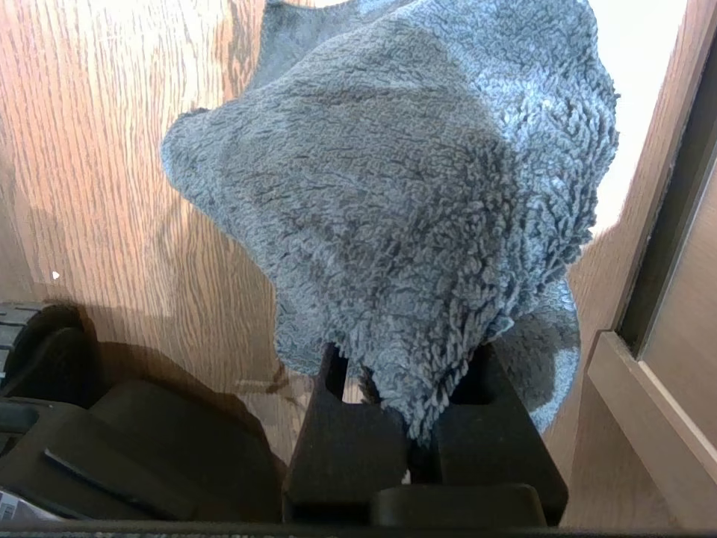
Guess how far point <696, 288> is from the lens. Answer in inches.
Maybe 15.4 inches.
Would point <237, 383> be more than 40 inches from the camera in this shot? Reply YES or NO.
NO.
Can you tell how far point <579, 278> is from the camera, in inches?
Roughly 20.0 inches.
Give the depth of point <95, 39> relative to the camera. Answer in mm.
Roughly 402 millimetres.
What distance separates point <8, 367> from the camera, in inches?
The camera is 16.0 inches from point <8, 367>.
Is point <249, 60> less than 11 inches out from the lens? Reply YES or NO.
NO.
